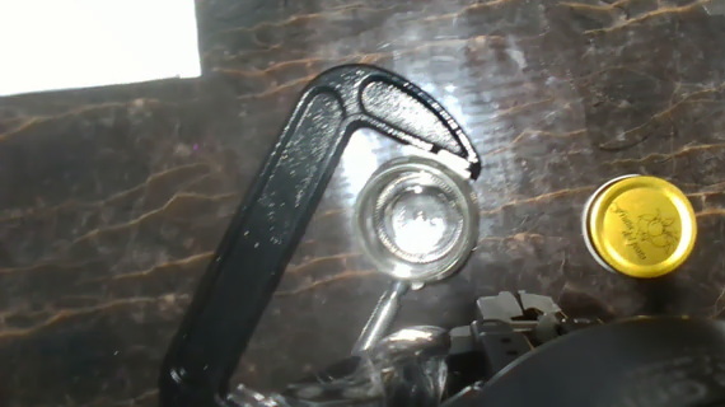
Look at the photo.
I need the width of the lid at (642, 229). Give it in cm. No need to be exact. 7 cm
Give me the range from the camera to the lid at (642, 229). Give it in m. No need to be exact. 0.39 m
